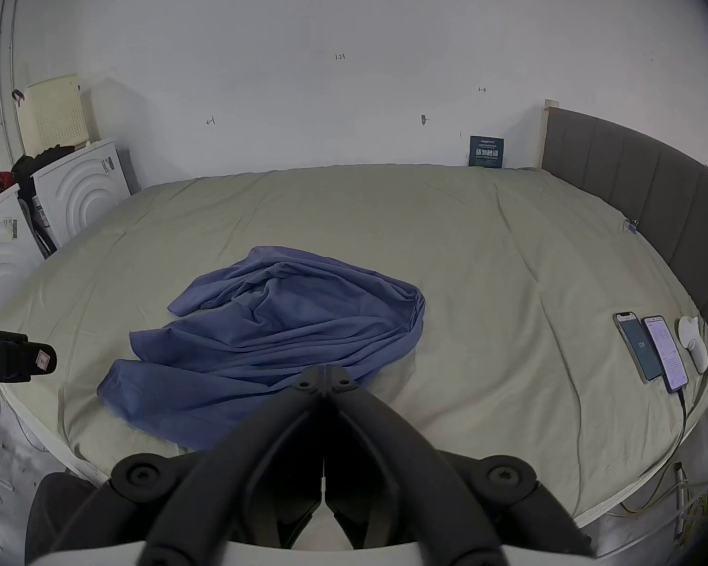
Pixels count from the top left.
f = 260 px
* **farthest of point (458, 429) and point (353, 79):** Point (353, 79).
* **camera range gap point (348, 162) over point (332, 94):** 19.4 cm.
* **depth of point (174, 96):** 85.2 cm.
